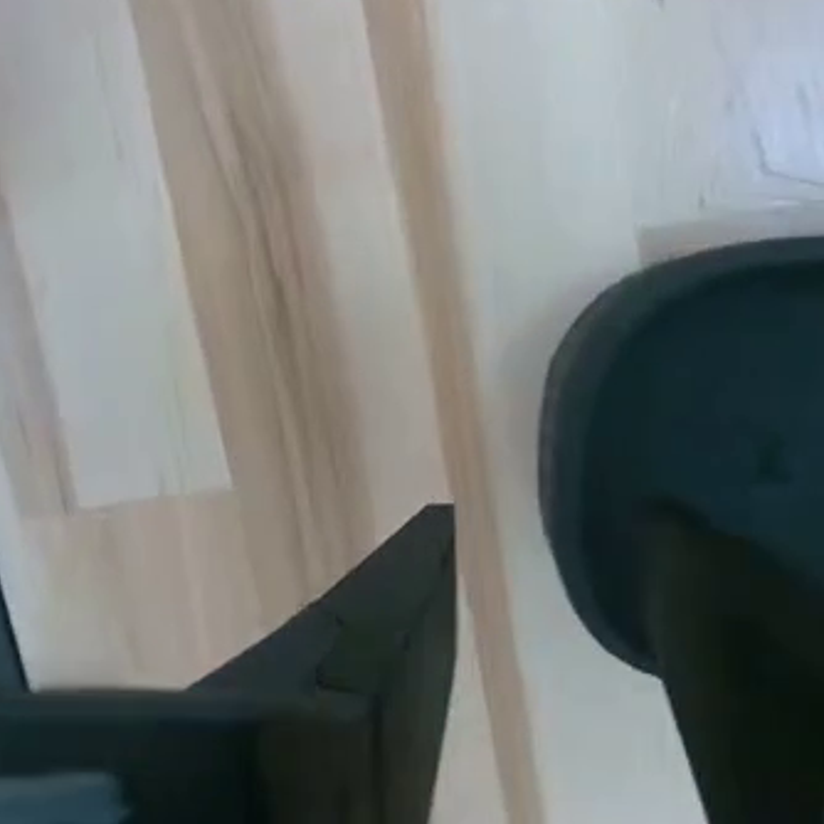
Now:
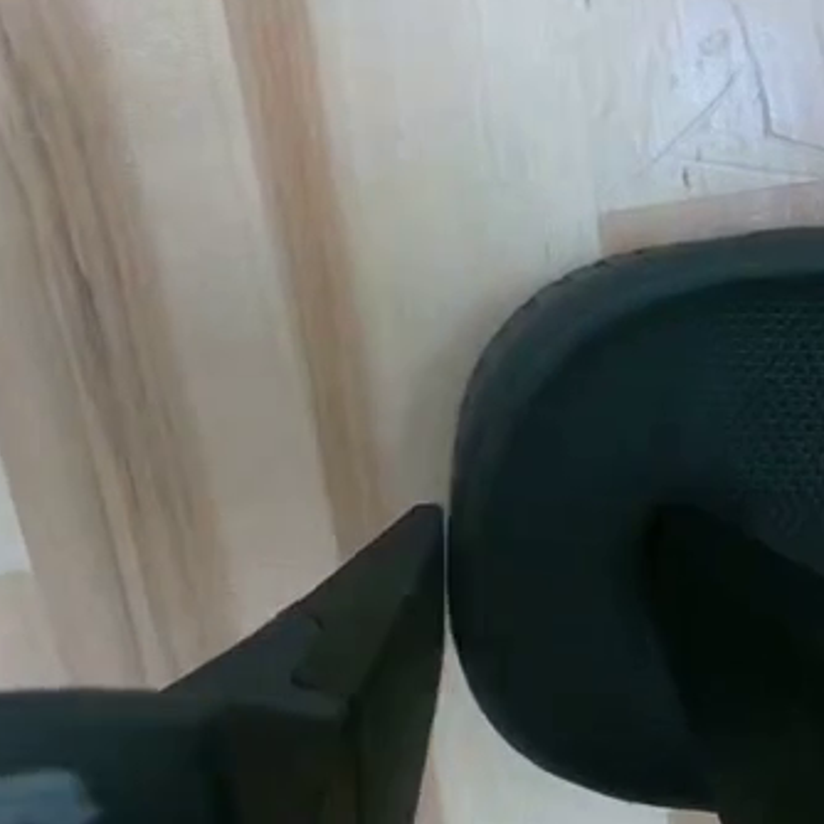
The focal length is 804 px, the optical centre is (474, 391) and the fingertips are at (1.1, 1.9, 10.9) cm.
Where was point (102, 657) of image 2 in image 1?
[278, 549]
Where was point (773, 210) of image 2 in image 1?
[768, 225]
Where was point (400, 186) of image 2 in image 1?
[503, 212]
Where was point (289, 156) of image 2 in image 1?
[420, 196]
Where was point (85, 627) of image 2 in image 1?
[267, 527]
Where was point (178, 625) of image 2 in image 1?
[330, 524]
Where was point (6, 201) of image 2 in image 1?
[229, 228]
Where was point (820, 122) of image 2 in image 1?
[803, 161]
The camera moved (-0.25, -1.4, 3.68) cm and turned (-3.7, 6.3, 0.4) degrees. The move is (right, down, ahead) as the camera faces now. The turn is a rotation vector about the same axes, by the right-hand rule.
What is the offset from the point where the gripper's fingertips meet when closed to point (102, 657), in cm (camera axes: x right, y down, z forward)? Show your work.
In image 1: (278, 549)
Lens distortion: small
With the camera's turn undone = (278, 549) rotated by (3.7, -6.3, -0.4) degrees = (185, 502)
Parallax in y = 502 - 657 = -155 px
Pixels from centre = 502 - 391 = 111 px
Depth = (focal length * move down - pixels from centre * move ahead) / parallax = (804 * (-1.4) - 111 * 3.68) / (-155) = (-1125.6 - 408.48) / (-155) = -1534.08 / (-155) = 9.9 cm
Right of the camera = (x - centre x) * depth / focal length = (102 - 474) * 9.9 / 804 = -4.6 cm
Down from the camera = (y - centre y) * depth / focal length = (657 - 391) * 9.9 / 804 = 3.3 cm
Offset = (right, down, depth) - fingertips = (-4.6, 3.3, 9.9) - (1.1, 1.9, 10.9) = (-5.7, 1.4, -1.0) cm
Between the fingers? no
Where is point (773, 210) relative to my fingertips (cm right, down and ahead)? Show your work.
In image 1: (768, 225)
Lens distortion: small
With the camera's turn undone = (768, 225) rotated by (3.7, -6.3, -0.4) degrees = (674, 175)
Parallax in x = 674 - 773 = -99 px
Pixels from centre = 674 - 474 = 200 px
Depth = (focal length * move right - pixels from centre * move ahead) / parallax = (804 * (-0.25) - 200 * 3.68) / (-99) = (-201 - 736) / (-99) = -937 / (-99) = 9.5 cm
Right of the camera = (x - centre x) * depth / focal length = (773 - 474) * 9.5 / 804 = 3.5 cm
Down from the camera = (y - centre y) * depth / focal length = (210 - 391) * 9.5 / 804 = -2.1 cm
Offset = (right, down, depth) - fingertips = (3.5, -2.1, 9.5) - (1.1, 1.9, 10.9) = (2.4, -4.0, -1.4) cm
Between the fingers? no
